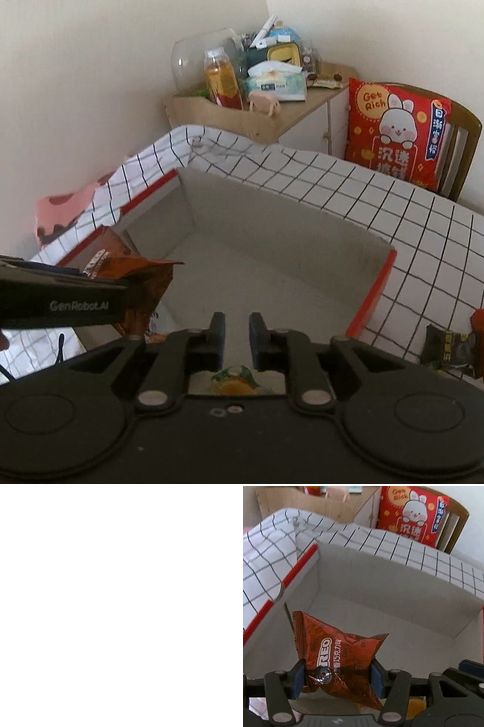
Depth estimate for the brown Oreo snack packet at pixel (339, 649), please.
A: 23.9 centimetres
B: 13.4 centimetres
B: 13.4 centimetres
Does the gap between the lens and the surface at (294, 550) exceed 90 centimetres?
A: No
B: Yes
A: No
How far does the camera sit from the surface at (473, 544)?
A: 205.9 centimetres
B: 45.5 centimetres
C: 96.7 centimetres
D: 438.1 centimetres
C: 96.7 centimetres
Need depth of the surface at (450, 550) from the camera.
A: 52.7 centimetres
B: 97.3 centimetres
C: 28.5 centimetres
B: 97.3 centimetres
